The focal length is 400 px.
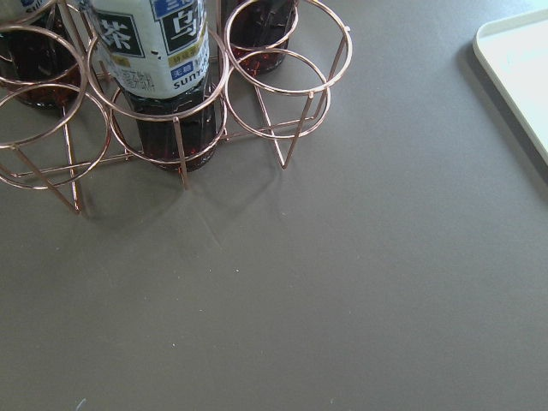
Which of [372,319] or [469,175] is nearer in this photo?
[372,319]

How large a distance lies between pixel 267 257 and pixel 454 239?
0.17 metres

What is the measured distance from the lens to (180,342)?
0.30 meters

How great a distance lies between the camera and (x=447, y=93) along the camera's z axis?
0.42 metres

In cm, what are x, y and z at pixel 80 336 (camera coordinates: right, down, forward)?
(-14.3, 9.5, 29.5)

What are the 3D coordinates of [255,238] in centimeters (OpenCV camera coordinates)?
(-1.6, 2.6, 33.9)

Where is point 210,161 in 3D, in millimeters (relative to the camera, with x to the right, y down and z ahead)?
(-58, -42, 357)

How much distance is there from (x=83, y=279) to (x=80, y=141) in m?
0.12

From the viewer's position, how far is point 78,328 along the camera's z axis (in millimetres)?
296

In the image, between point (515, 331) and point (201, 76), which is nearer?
point (201, 76)

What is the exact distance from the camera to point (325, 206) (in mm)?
359

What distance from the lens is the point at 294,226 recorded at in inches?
13.71

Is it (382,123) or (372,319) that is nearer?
(372,319)

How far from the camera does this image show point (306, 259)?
1.114ft

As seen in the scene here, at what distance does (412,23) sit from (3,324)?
487 mm

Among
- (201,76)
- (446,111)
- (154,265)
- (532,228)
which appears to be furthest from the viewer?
(446,111)

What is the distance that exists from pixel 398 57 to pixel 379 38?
1.21 inches

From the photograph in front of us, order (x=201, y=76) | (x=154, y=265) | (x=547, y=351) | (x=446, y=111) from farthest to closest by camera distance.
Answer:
(x=446, y=111) → (x=547, y=351) → (x=154, y=265) → (x=201, y=76)

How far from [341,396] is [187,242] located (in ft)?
0.56

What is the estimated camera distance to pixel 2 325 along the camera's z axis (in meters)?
0.29

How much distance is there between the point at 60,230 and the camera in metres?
0.32

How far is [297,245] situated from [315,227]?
0.93 inches

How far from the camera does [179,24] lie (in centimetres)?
20.4
